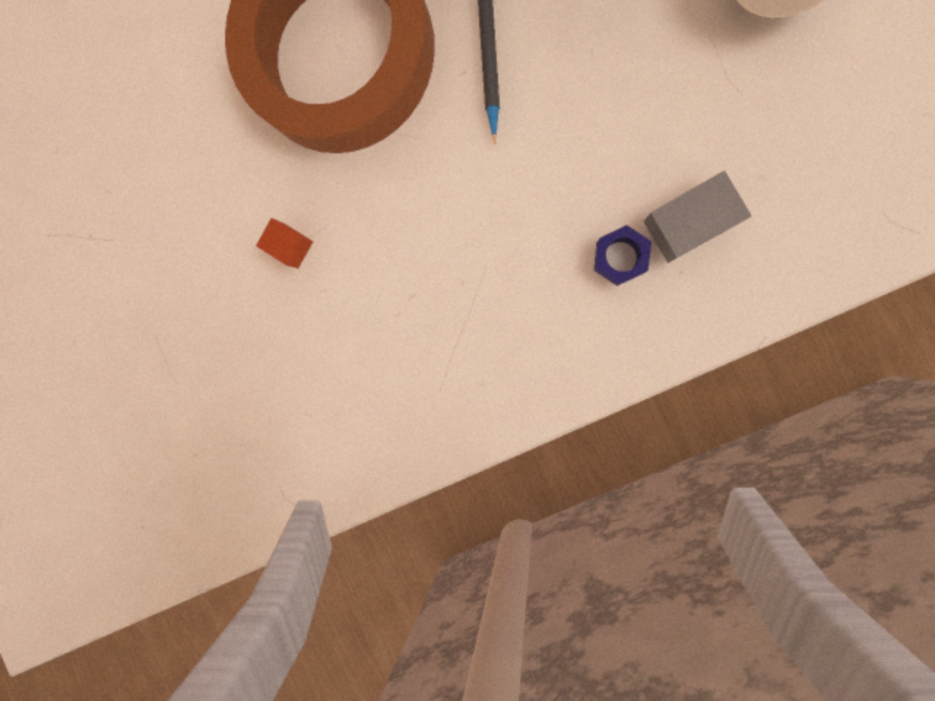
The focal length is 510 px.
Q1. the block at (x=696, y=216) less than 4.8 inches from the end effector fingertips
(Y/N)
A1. N

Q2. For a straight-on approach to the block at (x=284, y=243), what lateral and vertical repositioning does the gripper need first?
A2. Left by 4.5 inches, up by 0.3 inches

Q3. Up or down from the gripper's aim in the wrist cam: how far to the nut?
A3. Up by 0.6 inches

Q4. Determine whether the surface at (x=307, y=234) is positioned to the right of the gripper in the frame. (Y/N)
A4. N

